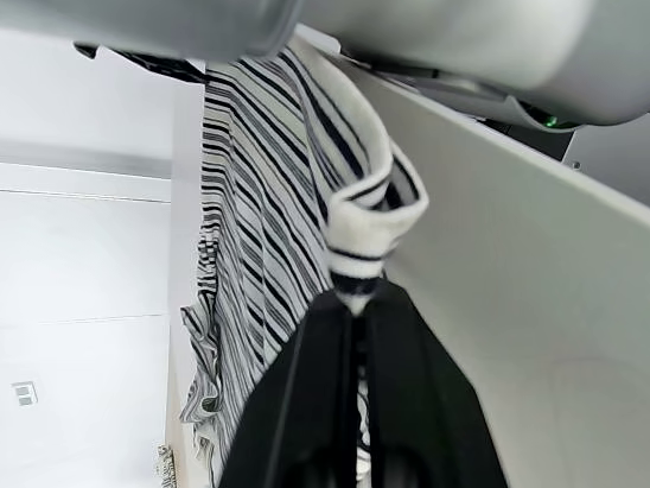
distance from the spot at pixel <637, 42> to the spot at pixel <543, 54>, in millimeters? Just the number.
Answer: 25
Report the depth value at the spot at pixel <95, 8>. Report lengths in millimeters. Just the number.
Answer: 88
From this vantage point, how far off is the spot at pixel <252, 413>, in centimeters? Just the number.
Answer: 6
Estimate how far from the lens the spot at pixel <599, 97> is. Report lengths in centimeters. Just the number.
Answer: 11
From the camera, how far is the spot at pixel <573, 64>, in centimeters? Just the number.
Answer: 10
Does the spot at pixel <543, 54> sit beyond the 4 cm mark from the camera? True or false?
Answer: true
